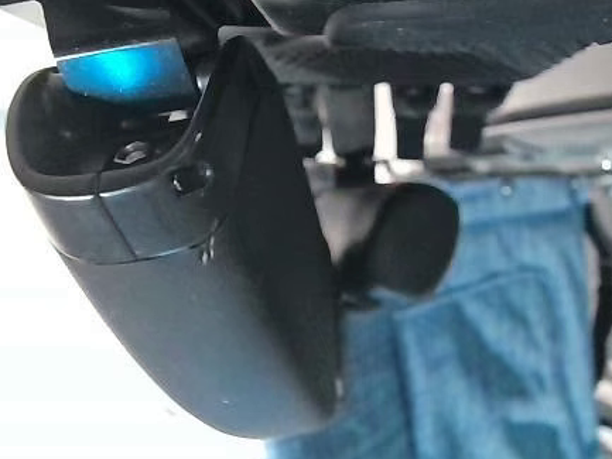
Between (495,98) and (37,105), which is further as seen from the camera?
(495,98)

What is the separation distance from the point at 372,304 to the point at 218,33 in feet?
0.199

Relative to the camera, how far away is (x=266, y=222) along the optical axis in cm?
6.6

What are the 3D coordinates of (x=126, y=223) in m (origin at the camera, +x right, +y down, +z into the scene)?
(-0.022, -0.001, 0.057)

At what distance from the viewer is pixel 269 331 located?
7.0 cm

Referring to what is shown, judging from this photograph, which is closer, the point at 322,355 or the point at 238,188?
the point at 238,188

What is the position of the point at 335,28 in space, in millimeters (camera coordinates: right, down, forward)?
(4, -30, 62)

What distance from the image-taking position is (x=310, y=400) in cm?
8.2

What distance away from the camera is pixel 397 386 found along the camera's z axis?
232 mm

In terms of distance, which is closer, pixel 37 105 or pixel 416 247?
pixel 37 105

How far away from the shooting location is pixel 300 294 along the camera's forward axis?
0.075m

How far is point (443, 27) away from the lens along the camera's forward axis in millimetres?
62

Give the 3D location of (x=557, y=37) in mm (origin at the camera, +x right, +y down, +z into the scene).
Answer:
(41, -31, 64)

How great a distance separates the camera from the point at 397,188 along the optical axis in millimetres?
98

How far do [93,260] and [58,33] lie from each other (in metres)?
0.030

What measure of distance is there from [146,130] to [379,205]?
0.052 m

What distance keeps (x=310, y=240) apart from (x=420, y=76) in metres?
0.040

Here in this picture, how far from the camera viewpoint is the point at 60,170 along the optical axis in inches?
2.32

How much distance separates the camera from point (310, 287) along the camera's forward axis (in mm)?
78

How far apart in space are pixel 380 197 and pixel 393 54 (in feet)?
0.109

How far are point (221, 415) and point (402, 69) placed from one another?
0.242 feet
